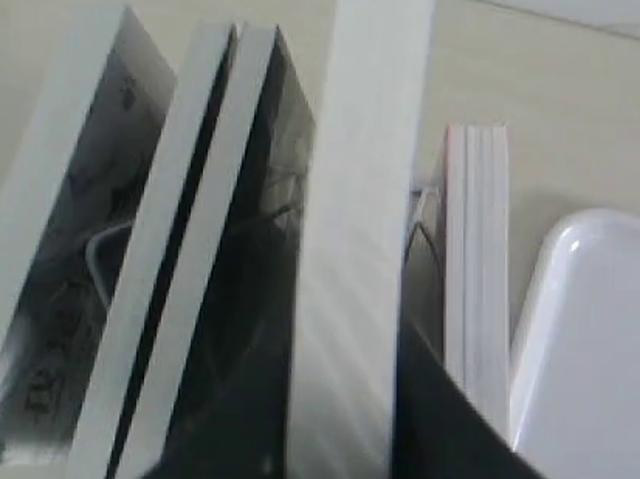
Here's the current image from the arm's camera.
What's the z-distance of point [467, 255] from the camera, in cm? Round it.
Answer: roughly 21 centimetres
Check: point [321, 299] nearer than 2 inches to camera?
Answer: no
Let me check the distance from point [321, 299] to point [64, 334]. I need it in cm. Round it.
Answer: roughly 19 centimetres
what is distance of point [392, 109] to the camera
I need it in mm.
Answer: roughly 86 millimetres
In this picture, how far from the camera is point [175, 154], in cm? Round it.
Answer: roughly 23 centimetres
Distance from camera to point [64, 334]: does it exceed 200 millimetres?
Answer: yes
